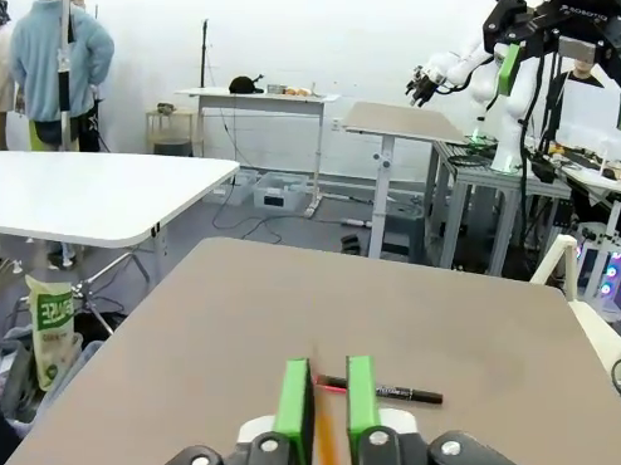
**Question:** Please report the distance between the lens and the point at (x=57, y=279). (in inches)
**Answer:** 94.1

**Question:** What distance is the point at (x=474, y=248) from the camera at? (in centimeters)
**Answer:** 266.0

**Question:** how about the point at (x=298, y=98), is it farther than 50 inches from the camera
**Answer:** yep

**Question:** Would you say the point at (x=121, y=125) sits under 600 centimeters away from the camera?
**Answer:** yep

